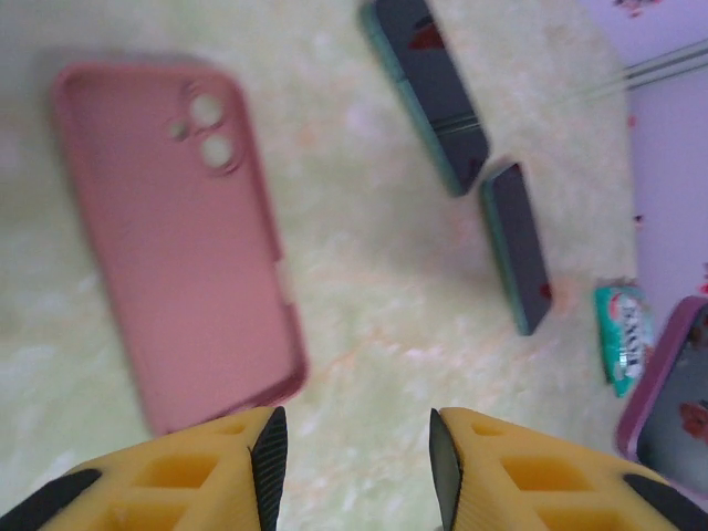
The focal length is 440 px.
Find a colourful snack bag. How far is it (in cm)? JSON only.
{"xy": [623, 309], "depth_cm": 53.1}
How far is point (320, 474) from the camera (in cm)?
22.2
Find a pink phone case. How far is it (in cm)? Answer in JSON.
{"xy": [183, 232], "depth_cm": 17.9}
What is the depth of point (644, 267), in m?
0.704
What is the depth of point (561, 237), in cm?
47.2
